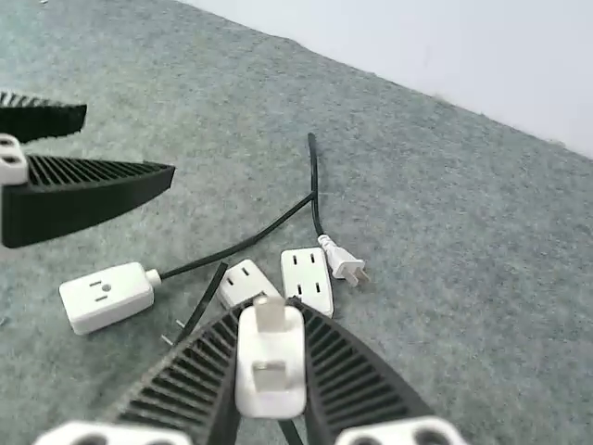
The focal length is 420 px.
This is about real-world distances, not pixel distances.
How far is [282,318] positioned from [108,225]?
0.244 metres

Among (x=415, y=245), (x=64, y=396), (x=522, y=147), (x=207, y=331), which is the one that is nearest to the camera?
(x=207, y=331)

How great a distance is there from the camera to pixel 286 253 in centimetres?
27.9

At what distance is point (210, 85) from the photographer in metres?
0.401

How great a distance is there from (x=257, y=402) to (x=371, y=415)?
0.097ft

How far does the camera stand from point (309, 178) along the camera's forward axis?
0.339 m

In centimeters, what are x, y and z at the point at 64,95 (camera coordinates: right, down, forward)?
(-22.1, -11.7, 38.5)

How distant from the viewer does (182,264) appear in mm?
288

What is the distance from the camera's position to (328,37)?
45.5 cm

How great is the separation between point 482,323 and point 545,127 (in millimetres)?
224

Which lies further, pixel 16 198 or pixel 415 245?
pixel 415 245

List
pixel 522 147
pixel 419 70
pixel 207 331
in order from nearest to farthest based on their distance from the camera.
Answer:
pixel 207 331
pixel 522 147
pixel 419 70

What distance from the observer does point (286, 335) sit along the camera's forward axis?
0.104m

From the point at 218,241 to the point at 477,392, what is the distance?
19.3 cm

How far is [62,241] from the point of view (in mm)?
294

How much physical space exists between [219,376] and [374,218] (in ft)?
0.785

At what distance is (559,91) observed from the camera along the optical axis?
14.42 inches

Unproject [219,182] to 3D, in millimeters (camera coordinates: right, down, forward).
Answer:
(-69, -33, 333)

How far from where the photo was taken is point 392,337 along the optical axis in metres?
0.263

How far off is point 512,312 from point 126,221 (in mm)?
275

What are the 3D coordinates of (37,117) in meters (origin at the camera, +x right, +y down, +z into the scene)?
(-0.118, -0.047, 0.184)

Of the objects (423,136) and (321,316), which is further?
(423,136)

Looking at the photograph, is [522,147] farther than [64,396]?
Yes
